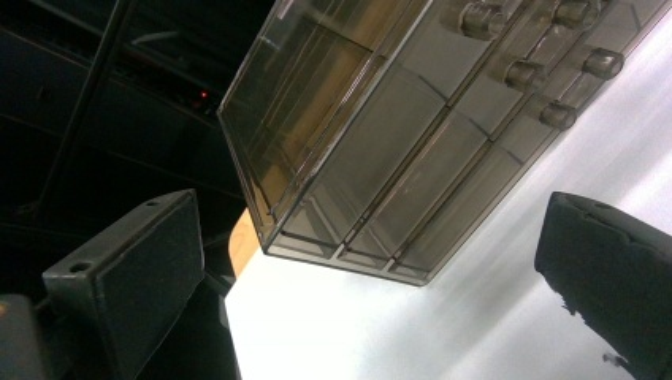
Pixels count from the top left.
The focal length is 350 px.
**Depth to the drawer box located at <412, 135>, please. I need it in centimeters.**
13.0 cm

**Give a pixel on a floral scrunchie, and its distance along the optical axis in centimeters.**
Not in the image

**How far into the scene is the spot at pixel <186, 87>, counting from the camera, in centimeters?**
131.1 cm

**Distance between the spot at pixel <436, 268> and the spot at pixel <216, 144> please
I need it in centimeters.**
117.2 cm

